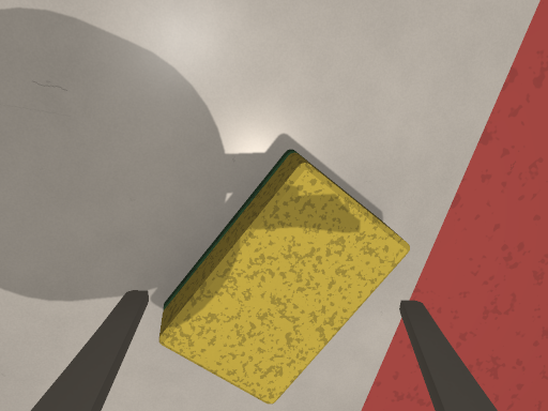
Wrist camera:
Input: Find the depth of the sponge at [279, 280].
A. 8 centimeters
B. 60 centimeters
C. 31 centimeters
D. 16 centimeters
Output: D. 16 centimeters
Input: What's the camera's distance to the surface at [496, 278]?
A. 21 centimeters
B. 193 centimeters
C. 92 centimeters
D. 44 centimeters
Output: A. 21 centimeters
Input: how far between the sponge at [279, 280] and the surface at [225, 326]
A. 5 centimeters
B. 3 centimeters
Output: B. 3 centimeters
